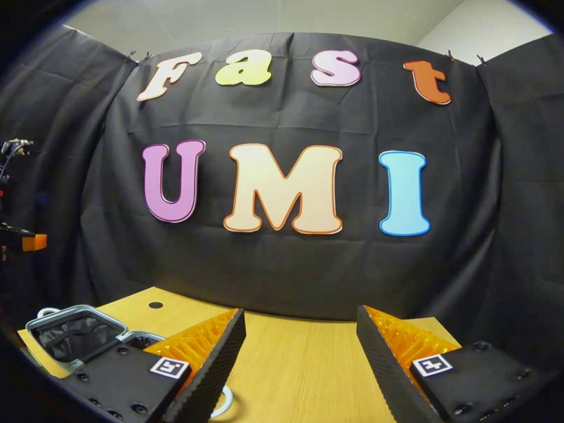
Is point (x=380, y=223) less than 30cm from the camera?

No

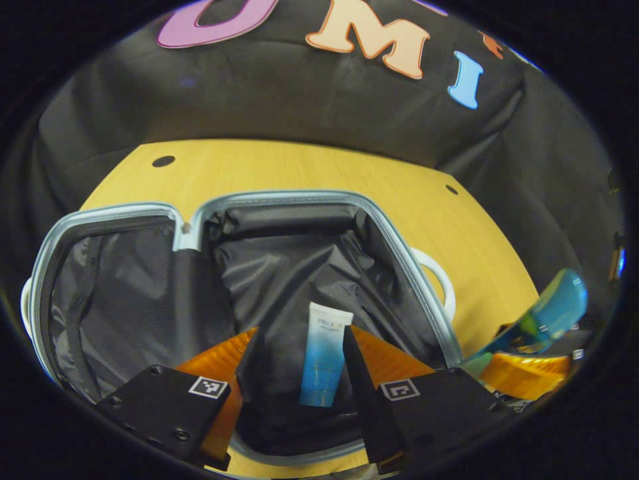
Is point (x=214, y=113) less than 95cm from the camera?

Yes

